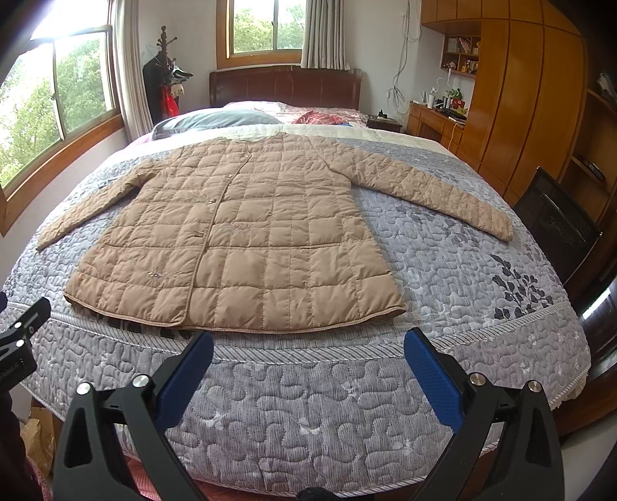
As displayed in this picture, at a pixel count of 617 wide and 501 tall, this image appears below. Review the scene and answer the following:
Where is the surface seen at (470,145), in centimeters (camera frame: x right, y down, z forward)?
(135.2, -98.4, 146.1)

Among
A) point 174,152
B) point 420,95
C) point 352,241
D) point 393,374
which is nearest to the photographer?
point 393,374

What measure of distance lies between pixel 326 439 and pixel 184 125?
1.343 meters

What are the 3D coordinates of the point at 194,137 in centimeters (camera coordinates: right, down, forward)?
(-41.8, -46.1, 71.3)

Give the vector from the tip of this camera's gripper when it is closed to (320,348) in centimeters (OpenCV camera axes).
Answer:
(1.2, 5.1, 10.7)

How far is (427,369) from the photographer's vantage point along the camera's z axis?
85 millimetres

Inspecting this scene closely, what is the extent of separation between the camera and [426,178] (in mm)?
476

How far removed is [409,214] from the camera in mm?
395

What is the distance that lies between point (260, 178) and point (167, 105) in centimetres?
227.3

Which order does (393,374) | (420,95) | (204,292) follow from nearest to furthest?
1. (393,374)
2. (204,292)
3. (420,95)

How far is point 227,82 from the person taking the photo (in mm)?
2039

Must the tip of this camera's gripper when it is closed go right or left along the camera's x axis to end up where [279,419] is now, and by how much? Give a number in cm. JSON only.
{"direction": "left", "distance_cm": 2.7}

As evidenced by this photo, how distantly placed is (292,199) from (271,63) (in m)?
2.716

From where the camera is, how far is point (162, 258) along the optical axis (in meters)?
0.281

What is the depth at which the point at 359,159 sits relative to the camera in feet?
1.645

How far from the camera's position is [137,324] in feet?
0.766

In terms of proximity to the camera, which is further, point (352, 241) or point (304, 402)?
point (352, 241)

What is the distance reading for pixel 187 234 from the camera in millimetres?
313

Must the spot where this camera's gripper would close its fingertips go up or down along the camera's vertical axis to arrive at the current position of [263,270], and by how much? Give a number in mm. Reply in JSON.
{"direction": "up", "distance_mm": 29}

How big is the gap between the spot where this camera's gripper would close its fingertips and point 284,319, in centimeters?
11.5

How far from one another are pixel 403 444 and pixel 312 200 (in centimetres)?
35.6

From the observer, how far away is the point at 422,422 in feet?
0.585

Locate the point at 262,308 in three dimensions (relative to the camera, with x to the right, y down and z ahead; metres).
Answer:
(-0.049, 0.048, 0.246)

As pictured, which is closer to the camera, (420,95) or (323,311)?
(323,311)

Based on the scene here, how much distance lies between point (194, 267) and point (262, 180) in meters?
0.225

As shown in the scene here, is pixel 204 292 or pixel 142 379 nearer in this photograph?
pixel 142 379

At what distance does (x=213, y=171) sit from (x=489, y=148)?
1.886 m
